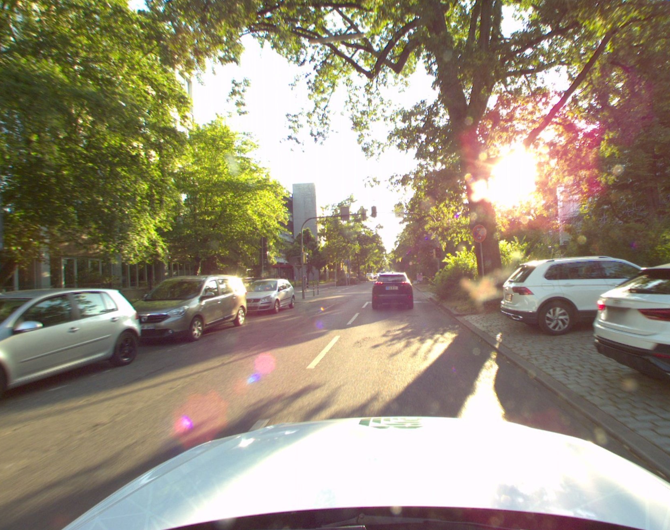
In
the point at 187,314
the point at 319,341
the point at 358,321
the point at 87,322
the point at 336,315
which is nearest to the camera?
the point at 87,322

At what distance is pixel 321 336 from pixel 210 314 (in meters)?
3.24

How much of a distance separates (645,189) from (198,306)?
28339 mm

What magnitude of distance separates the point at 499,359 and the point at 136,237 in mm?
11555

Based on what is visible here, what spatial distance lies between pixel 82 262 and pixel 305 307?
14.3m

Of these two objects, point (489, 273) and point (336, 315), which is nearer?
point (489, 273)

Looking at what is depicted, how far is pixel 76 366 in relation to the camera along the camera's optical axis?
6.81m

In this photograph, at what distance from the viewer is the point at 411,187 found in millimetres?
14724

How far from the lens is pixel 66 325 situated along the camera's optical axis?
22.0ft

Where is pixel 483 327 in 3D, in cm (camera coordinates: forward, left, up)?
(996, -399, -164)

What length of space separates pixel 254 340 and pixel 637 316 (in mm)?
8101

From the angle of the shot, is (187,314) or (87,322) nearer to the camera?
(87,322)

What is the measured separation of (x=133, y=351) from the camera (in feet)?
26.2

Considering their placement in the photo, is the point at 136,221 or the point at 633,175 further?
the point at 633,175

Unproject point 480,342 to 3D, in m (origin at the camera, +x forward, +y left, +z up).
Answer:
(8.25, -3.22, -1.70)

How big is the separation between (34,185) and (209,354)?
607cm

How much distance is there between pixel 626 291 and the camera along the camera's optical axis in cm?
418

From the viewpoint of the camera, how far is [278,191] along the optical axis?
25002 millimetres

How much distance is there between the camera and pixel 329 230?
2126 inches

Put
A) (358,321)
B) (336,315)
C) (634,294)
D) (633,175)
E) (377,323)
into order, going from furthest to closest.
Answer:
(633,175), (336,315), (358,321), (377,323), (634,294)

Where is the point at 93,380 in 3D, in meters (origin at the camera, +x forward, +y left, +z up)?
(6.87, 3.83, -1.83)

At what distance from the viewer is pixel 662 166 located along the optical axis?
23.0m

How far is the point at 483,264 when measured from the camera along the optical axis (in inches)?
535
